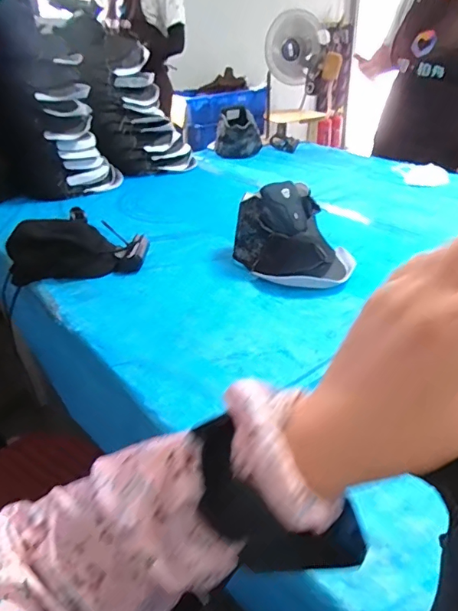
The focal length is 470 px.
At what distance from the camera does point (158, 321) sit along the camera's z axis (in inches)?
31.96

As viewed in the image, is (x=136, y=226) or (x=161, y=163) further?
(x=161, y=163)

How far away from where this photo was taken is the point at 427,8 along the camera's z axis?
1434 mm

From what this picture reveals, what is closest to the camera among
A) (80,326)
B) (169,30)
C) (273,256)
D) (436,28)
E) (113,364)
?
(113,364)

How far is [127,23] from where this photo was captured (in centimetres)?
240.8

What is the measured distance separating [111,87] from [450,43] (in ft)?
3.431

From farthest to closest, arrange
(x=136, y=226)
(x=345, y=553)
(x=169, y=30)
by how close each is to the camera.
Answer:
(x=169, y=30) → (x=136, y=226) → (x=345, y=553)

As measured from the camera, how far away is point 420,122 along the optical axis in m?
1.551

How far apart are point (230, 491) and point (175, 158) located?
1525mm

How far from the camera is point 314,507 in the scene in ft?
0.684

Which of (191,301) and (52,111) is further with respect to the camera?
(52,111)

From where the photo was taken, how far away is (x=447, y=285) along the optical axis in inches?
7.63

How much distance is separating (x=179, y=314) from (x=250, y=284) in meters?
0.154

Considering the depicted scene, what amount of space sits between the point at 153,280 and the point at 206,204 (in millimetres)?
469

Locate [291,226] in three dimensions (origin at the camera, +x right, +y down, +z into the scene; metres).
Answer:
(0.119, -0.151, 0.903)

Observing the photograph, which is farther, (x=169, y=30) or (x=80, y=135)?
(x=169, y=30)

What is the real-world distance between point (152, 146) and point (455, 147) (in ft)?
3.268

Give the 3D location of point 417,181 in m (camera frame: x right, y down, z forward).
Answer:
(0.540, -0.354, 1.352)

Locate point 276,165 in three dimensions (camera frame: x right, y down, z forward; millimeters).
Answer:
(165, -481, 1627)

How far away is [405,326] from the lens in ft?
0.654

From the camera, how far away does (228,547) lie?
24.0 cm

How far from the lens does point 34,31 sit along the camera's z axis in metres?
1.224

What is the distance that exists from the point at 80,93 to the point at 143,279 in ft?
2.373
